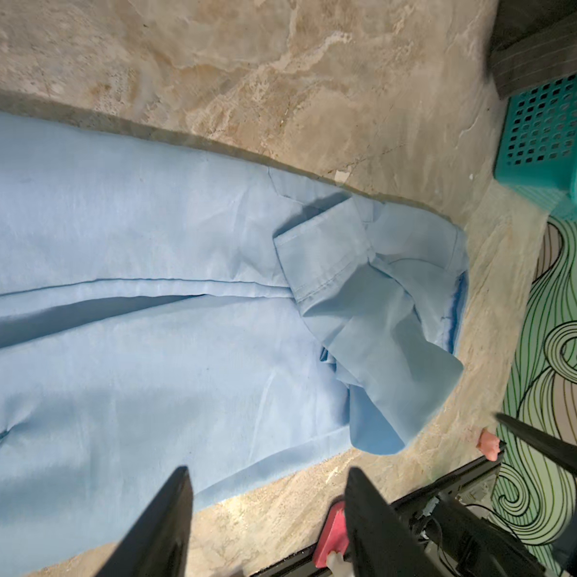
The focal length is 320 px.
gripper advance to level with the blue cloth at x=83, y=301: 11.7 centimetres.
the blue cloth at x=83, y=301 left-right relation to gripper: Left.
